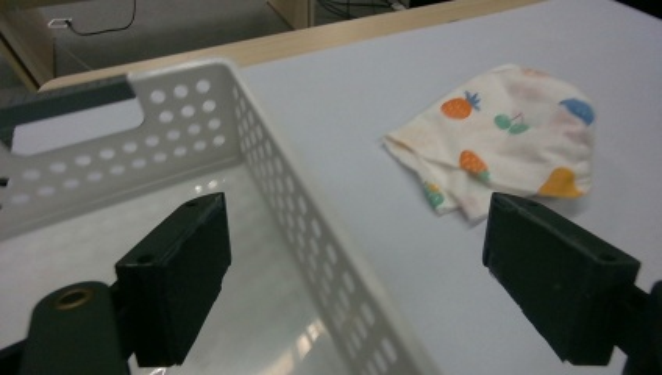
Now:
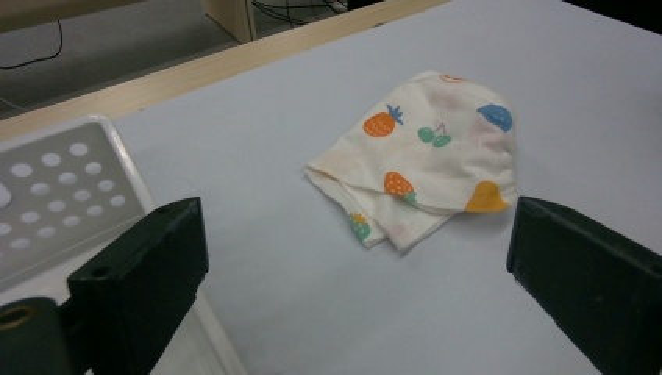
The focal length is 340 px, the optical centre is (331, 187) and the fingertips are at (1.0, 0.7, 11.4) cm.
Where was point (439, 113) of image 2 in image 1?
[518, 103]
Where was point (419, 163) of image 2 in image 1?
[494, 146]
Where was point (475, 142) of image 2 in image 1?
[555, 132]
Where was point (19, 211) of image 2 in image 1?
[145, 134]
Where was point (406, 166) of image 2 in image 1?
[482, 148]
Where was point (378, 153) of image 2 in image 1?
[454, 133]
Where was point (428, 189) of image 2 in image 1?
[502, 170]
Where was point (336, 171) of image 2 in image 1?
[413, 144]
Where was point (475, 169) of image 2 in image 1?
[552, 156]
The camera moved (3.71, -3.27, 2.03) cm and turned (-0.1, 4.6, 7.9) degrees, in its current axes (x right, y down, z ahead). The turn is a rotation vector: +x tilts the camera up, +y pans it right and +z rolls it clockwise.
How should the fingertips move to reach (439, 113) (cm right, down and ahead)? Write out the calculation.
Match in image 1: (518, 103)
Lens distortion: small
With the camera's turn undone = (518, 103) rotated by (0.1, -4.6, -7.9) degrees = (471, 83)
Shift in x = 471 - 439 = 32 px
Pixels from centre = 471 - 331 = 140 px
Depth = (focal length * move right - pixels from centre * move ahead) / shift = (340 * 3.71 - 140 * 2.03) / 32 = (1261.4 - 284.2) / 32 = 977.2 / 32 = 30.5 cm
Right of the camera = (x - centre x) * depth / focal length = (439 - 331) * 30.5 / 340 = 9.7 cm
Down from the camera = (y - centre y) * depth / focal length = (113 - 187) * 30.5 / 340 = -6.6 cm
From the fingertips = (right, down, depth) - fingertips = (9.7, -6.6, 30.5) - (1.0, 0.7, 11.4) = (8.7, -7.3, 19.1) cm
Between the fingers? no
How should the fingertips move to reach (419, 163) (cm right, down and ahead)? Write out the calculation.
Match in image 1: (494, 146)
Lens distortion: small
With the camera's turn undone = (494, 146) rotated by (0.1, -4.6, -7.9) degrees = (455, 127)
Shift in x = 455 - 419 = 36 px
Pixels from centre = 455 - 331 = 124 px
Depth = (focal length * move right - pixels from centre * move ahead) / shift = (340 * 3.71 - 124 * 2.03) / 36 = (1261.4 - 251.72) / 36 = 1009.68 / 36 = 28.0 cm
Right of the camera = (x - centre x) * depth / focal length = (419 - 331) * 28.0 / 340 = 7.2 cm
Down from the camera = (y - centre y) * depth / focal length = (163 - 187) * 28.0 / 340 = -2.0 cm
From the fingertips = (right, down, depth) - fingertips = (7.2, -2.0, 28.0) - (1.0, 0.7, 11.4) = (6.2, -2.7, 16.6) cm
Between the fingers? no
